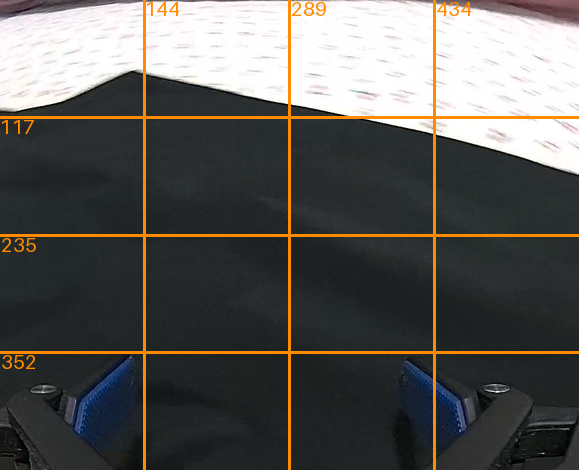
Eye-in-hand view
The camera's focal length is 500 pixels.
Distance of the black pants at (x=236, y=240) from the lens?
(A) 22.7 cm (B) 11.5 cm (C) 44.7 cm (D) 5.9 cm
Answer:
A
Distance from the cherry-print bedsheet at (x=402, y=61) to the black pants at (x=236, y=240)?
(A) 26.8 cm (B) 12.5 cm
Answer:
A
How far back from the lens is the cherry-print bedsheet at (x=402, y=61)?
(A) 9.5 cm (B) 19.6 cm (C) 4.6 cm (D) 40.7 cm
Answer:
D
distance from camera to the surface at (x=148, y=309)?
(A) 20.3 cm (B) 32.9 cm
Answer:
A
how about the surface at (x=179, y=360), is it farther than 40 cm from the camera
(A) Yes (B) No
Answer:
B
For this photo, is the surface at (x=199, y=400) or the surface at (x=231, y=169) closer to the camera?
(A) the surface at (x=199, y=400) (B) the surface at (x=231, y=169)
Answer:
A
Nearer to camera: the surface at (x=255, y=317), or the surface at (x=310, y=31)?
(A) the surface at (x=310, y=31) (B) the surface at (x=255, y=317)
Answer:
B
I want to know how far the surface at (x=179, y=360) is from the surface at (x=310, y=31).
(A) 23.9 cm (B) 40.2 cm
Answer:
B
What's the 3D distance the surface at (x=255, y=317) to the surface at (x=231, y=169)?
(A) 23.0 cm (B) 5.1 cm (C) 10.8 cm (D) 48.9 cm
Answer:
C
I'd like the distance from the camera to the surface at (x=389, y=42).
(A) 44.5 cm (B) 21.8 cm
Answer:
A
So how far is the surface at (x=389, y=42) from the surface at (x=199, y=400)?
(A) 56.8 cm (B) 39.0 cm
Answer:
B
